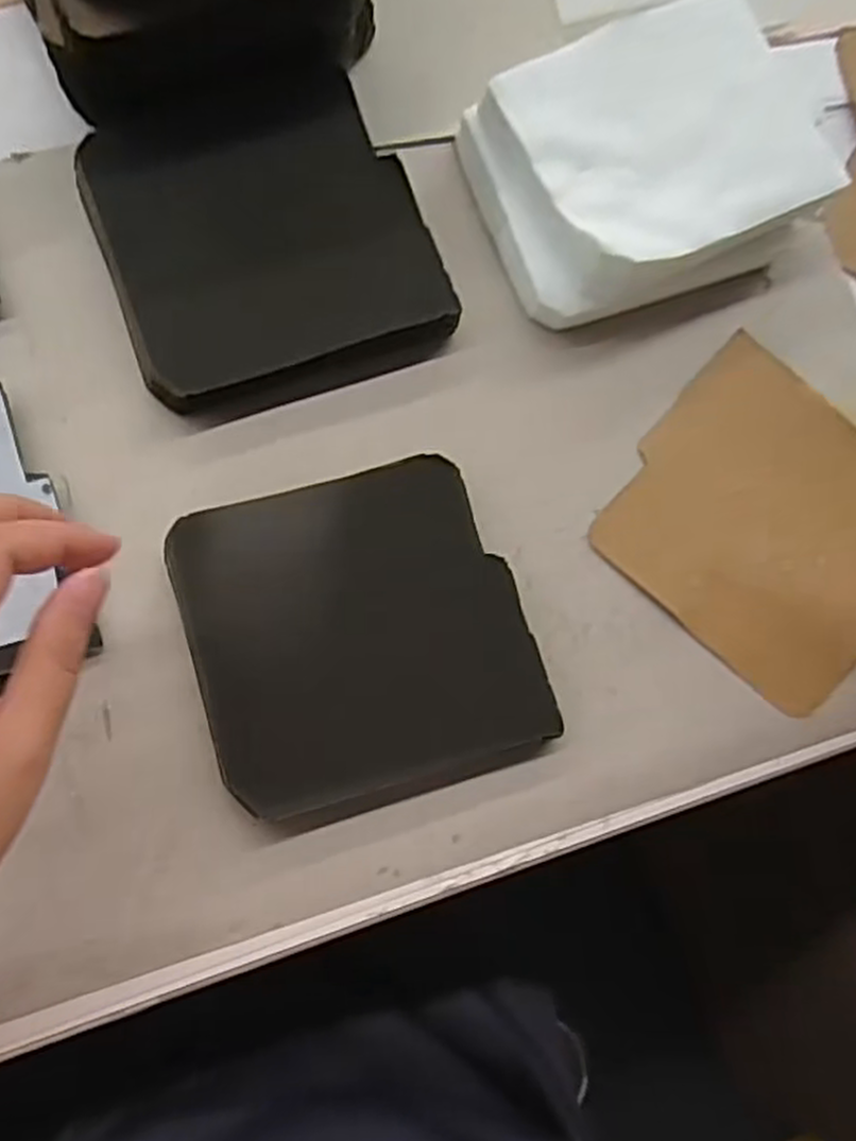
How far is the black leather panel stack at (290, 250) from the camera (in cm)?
36.3
